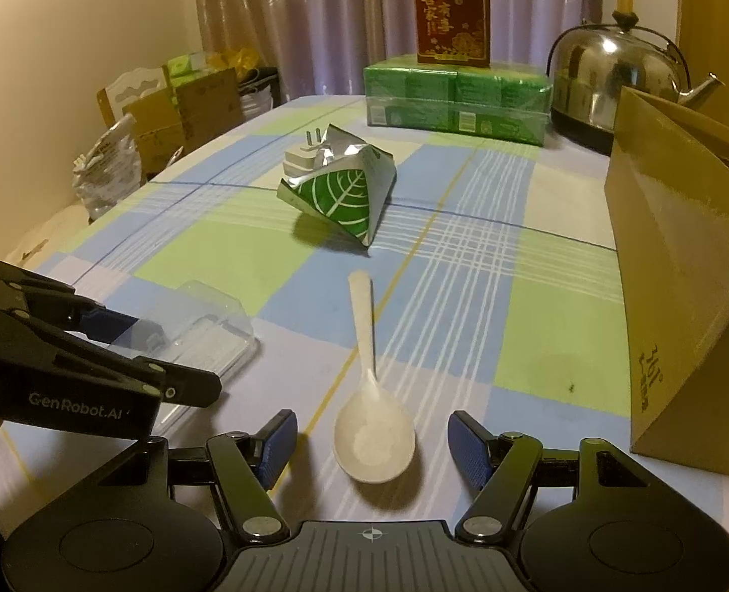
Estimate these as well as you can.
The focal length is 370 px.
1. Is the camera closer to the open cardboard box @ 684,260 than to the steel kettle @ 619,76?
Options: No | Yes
Yes
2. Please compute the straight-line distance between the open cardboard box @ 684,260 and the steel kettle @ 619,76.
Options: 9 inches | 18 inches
18 inches
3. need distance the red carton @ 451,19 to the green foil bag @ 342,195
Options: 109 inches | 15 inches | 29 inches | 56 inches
15 inches
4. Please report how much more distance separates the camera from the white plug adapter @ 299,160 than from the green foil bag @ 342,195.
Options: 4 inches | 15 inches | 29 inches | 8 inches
4 inches
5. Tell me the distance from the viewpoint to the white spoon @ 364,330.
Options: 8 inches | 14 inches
8 inches
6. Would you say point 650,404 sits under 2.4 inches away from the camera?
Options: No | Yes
No
